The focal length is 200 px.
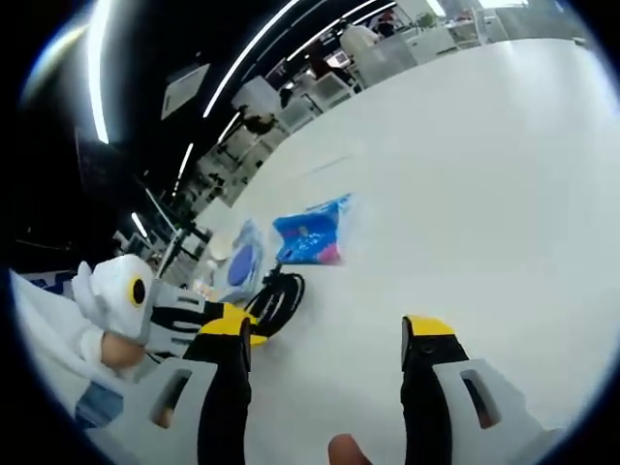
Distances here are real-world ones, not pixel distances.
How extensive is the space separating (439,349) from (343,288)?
147mm

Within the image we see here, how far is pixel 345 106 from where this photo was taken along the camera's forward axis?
30.09 inches

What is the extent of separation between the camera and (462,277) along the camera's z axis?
13.0 cm

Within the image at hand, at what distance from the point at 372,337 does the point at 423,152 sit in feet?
0.802

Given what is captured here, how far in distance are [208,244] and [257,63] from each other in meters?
4.997

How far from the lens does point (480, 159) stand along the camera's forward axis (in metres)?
0.174

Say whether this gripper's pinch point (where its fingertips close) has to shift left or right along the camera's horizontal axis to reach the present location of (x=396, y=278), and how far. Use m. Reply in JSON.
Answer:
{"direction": "right", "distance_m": 0.057}

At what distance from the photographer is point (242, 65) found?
3.369 metres

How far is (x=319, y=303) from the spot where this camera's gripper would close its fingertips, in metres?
0.094

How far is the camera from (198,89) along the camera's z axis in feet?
8.886

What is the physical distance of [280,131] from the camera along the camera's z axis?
3511 mm

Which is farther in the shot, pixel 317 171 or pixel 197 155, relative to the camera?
pixel 197 155

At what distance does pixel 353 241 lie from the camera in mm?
243

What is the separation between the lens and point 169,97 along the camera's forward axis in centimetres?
203.9

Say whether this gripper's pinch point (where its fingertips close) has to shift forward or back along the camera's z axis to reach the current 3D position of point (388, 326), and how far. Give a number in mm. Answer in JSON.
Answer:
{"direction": "forward", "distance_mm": 21}

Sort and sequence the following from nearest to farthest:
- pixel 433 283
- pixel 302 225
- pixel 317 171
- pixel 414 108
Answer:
1. pixel 433 283
2. pixel 302 225
3. pixel 414 108
4. pixel 317 171

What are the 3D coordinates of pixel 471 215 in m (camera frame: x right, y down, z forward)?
(0.139, -0.011, 0.153)

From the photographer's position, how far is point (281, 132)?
352.1 cm

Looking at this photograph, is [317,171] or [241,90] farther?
[241,90]

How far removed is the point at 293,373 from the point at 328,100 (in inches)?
113.78

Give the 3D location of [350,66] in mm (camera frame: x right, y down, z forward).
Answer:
(436, -2394, 2342)

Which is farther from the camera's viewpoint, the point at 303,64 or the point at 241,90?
the point at 241,90

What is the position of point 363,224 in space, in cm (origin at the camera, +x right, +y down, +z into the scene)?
(5.3, -0.4, 24.9)

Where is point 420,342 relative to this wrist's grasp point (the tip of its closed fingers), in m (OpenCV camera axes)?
(0.032, -0.005, -0.056)

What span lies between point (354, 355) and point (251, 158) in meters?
4.866

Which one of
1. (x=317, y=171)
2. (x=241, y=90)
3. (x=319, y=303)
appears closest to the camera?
(x=319, y=303)

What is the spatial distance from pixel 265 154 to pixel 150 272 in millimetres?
4700
